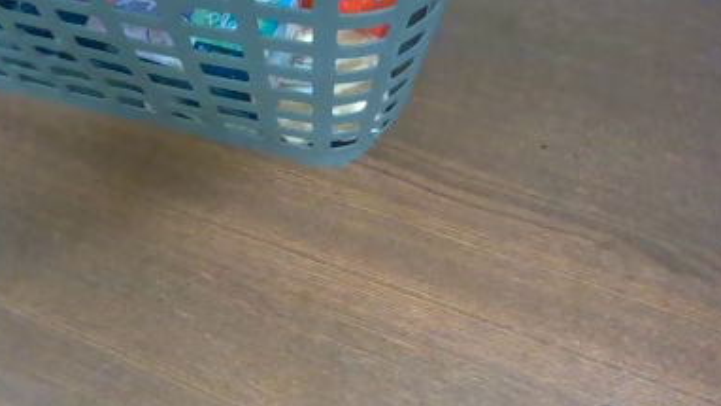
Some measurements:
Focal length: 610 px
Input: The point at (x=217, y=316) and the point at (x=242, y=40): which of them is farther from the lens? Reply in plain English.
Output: In terms of distance to the camera, between the point at (x=217, y=316) and the point at (x=242, y=40) the larger belongs to the point at (x=217, y=316).
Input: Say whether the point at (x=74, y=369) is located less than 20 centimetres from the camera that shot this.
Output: No
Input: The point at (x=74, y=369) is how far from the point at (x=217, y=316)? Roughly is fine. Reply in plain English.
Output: In the real scene, the point at (x=217, y=316) and the point at (x=74, y=369) are separated by 10 centimetres, point to point.
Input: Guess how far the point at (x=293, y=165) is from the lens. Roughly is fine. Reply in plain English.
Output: As far as I can tell, the point at (x=293, y=165) is 42 centimetres from the camera.
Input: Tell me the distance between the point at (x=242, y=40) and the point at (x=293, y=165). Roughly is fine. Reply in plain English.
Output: From the point at (x=242, y=40) to the point at (x=293, y=165) it is 16 centimetres.
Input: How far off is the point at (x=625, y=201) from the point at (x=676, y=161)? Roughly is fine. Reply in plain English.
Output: The point at (x=676, y=161) and the point at (x=625, y=201) sit about 5 centimetres from each other.
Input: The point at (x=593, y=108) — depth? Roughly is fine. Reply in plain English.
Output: From the lens, the point at (x=593, y=108) is about 46 centimetres away.
